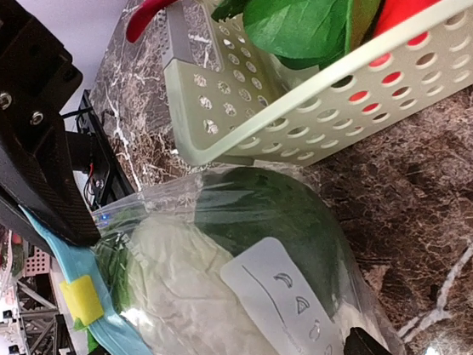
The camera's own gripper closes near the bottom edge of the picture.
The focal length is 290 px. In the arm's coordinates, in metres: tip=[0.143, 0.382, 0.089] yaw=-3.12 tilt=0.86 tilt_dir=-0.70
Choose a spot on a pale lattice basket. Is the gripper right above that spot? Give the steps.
Pale lattice basket: pixel (237, 114)
Where the gripper would land: (241, 346)
Offset right in the picture ≈ -0.031 m
Offset up in the picture ≈ 0.100 m
Picture right, in the arm's axes = (cos(yaw), sin(yaw)) = (cos(-3.12), sin(-3.12)) = (-1.000, -0.022)
Picture up, in the arm's axes = (-sin(yaw), cos(yaw)) = (0.022, -1.000)
Move = offset right · picture right + offset up · picture up = -0.031 · (-1.000, -0.022) + 0.100 · (0.022, -1.000) = (0.033, -0.099) m
Target = tip + move = (0.143, 0.382) + (0.033, -0.099) = (0.176, 0.283) m
Length of the move = √(0.033² + (-0.099)²) = 0.104 m
Lined up (within 0.02 m)? 0.104 ≥ 0.02, so no
